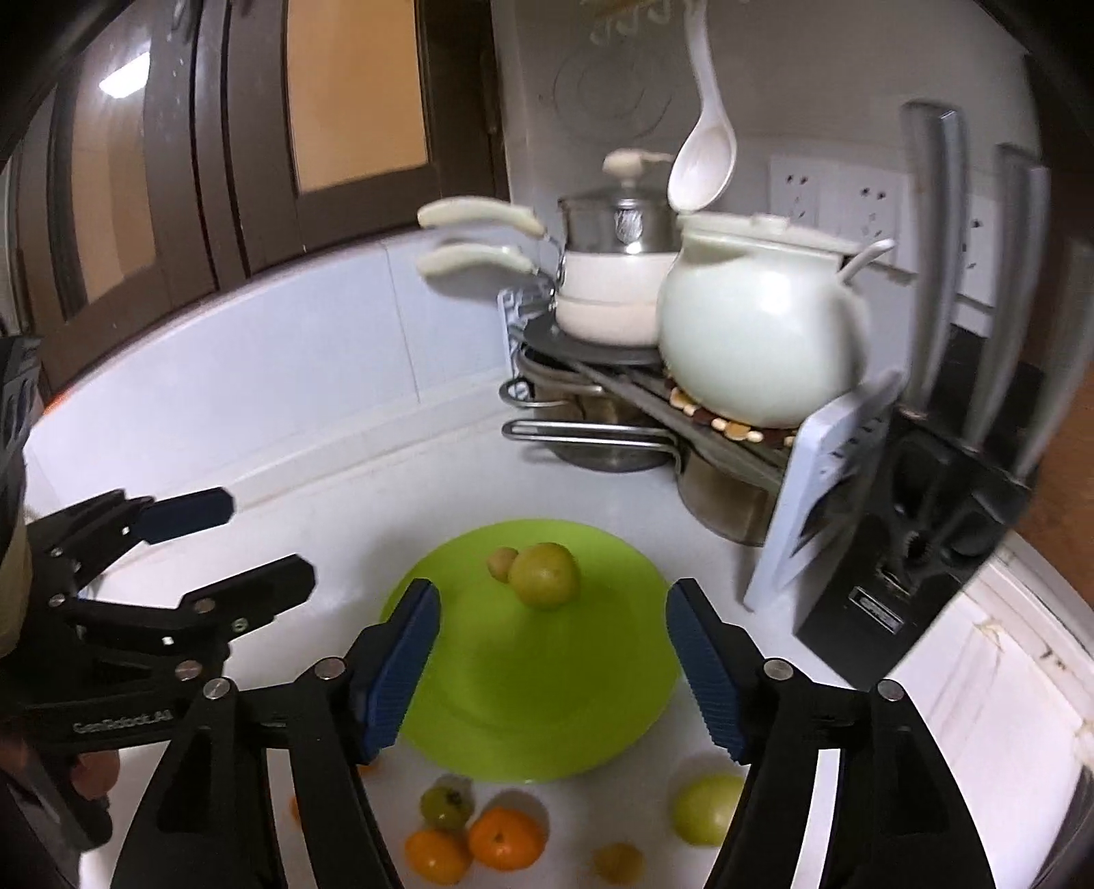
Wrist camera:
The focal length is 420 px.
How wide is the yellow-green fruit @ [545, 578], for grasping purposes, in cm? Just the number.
4.7
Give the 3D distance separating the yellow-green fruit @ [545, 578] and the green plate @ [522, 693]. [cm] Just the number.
8.0
